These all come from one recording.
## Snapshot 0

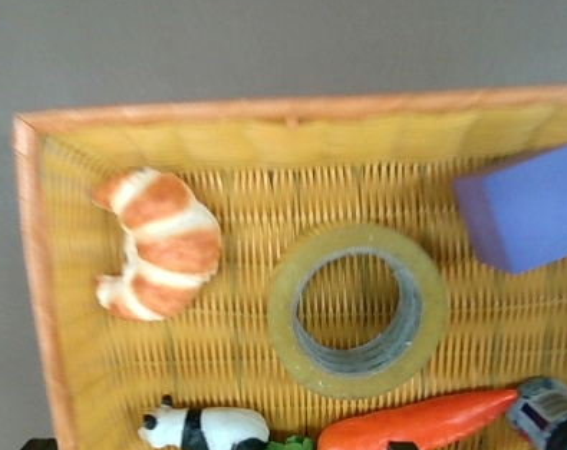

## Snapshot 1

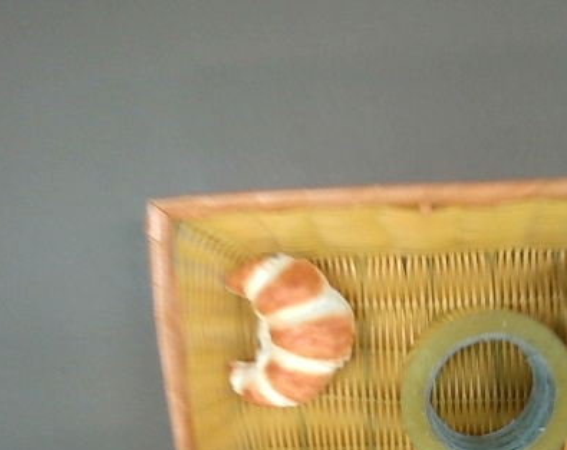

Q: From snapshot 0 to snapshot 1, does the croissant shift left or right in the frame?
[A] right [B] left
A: A
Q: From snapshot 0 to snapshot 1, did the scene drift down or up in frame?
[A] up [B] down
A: B
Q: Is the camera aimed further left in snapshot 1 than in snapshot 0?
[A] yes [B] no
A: A
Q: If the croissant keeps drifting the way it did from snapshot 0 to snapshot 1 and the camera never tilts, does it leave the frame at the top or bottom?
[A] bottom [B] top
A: A
